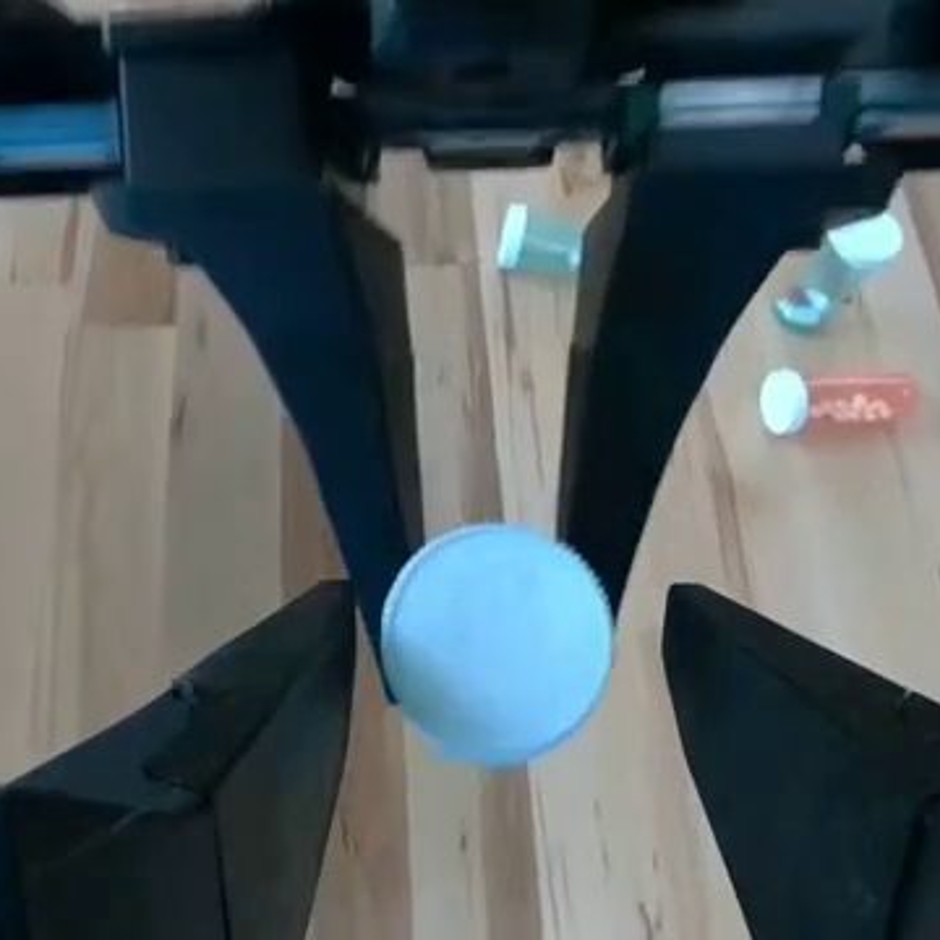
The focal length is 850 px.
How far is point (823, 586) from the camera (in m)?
0.346
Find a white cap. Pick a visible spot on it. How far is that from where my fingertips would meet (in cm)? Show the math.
Where the fingertips would meet: pixel (528, 625), depth ≈ 11.0 cm
White cap: pixel (500, 612), depth ≈ 9.5 cm
Ahead = object depth - fingertip depth = 9.5 - 11.0 = -1.5 cm
Right of the fingertips ≈ -0.4 cm
Down from the fingertips ≈ -0.4 cm
Total distance = √(ahead² + right² + down²) = √((-1.5)² + (-0.4)² + (-0.4)²) = 1.6 cm
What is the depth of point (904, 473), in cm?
36.8
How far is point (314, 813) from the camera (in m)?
0.083
